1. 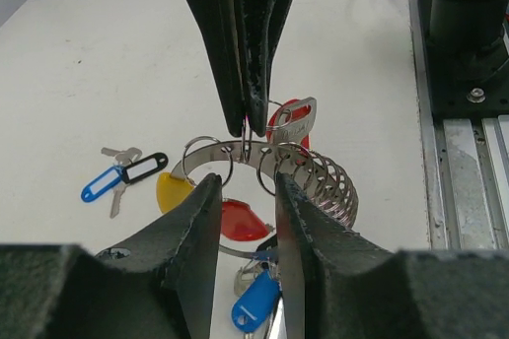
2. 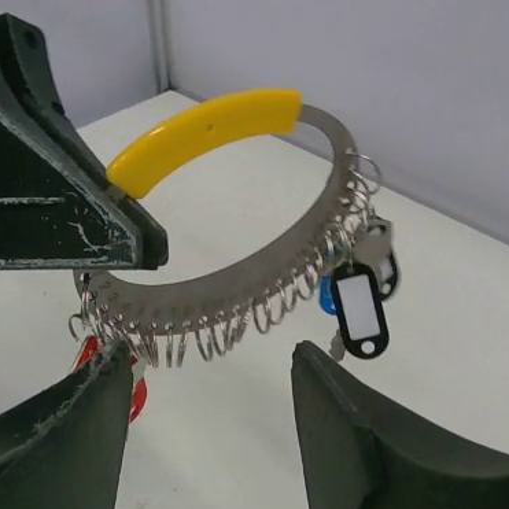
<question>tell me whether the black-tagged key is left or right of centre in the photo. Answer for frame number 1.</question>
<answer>Left</answer>
